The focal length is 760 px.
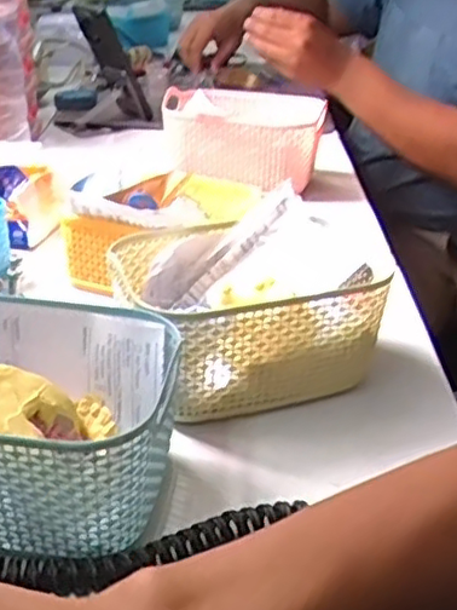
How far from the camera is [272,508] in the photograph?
1.242ft

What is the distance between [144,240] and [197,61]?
0.725m

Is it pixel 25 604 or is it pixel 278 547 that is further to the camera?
pixel 278 547

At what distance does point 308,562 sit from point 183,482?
0.144 m

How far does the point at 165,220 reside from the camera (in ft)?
1.795

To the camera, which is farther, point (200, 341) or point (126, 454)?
point (200, 341)

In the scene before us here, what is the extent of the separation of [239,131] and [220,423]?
0.389 metres

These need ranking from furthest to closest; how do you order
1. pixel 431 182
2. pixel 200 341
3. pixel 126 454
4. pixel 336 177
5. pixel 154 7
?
pixel 154 7, pixel 431 182, pixel 336 177, pixel 200 341, pixel 126 454

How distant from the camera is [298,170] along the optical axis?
80.7 cm

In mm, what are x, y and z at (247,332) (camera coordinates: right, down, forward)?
(10, 15, 427)

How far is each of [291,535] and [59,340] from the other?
190mm

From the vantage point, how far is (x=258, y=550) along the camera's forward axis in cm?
28.3

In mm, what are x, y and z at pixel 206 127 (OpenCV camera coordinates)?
(-23, -178, 765)

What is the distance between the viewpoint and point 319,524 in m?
0.297

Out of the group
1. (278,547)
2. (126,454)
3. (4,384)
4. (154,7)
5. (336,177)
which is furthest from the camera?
(154,7)

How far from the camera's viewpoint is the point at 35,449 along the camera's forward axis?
0.314 metres

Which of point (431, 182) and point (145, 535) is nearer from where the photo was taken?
point (145, 535)

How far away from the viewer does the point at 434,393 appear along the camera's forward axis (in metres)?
0.495

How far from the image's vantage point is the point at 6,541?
34.7 cm

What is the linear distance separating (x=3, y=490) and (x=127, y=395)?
102 mm

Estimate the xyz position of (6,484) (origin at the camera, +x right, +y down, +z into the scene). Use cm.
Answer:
(-9.8, 7.9, 32.8)

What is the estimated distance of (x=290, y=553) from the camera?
28.1cm

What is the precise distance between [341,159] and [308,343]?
0.569 metres
